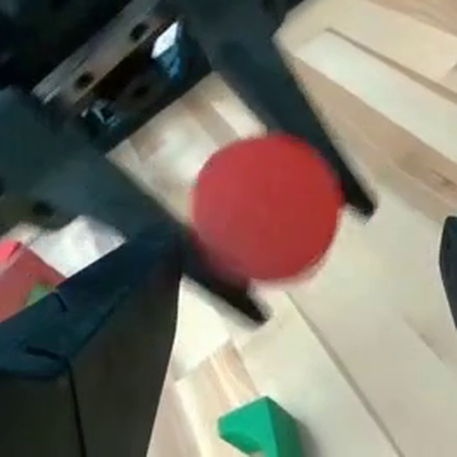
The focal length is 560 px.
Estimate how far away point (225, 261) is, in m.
0.108
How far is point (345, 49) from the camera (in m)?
0.493
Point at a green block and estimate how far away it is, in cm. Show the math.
Position in the image: (259, 430)
Edge pixels: (218, 426), (297, 426)
Span in pixels = 297 - 218 = 79 px
Physical span ≈ 3.9 cm
Distance from the camera = focal length · physical span / span in pixels = 560 · 3.9 / 79 = 27.6 cm
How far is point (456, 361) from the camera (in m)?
0.269
